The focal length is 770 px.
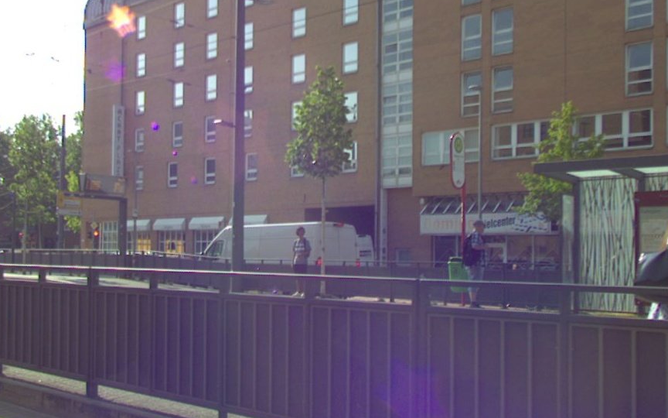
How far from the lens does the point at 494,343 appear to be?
42.0ft

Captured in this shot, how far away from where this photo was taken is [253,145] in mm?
48737

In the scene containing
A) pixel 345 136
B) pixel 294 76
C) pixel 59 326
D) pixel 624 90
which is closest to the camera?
pixel 59 326

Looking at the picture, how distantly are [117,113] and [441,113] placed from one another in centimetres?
2715

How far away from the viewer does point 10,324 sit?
6.28 metres

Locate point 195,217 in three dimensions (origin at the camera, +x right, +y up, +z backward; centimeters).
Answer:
(-942, -58, -5174)

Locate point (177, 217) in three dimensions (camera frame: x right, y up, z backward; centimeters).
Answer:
(-1093, -61, -5297)

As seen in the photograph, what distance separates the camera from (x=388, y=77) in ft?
141

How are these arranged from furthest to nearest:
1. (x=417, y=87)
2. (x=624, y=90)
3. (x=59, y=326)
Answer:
(x=417, y=87), (x=624, y=90), (x=59, y=326)

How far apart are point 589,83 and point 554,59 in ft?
6.44

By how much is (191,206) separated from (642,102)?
94.7 feet

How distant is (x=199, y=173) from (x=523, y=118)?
74.4 ft

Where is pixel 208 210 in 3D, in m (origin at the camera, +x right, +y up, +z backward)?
(-8.41, -0.11, -51.01)

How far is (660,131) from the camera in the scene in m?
34.4

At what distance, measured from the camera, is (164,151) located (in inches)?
2138

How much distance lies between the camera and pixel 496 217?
1498 inches

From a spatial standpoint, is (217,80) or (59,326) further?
(217,80)

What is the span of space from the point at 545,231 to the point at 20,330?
32.7m

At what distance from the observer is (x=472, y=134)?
40043 millimetres

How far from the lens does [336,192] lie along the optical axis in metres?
44.6

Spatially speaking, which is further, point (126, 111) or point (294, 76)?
point (126, 111)

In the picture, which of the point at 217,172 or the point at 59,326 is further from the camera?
the point at 217,172

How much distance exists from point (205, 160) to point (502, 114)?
69.6ft
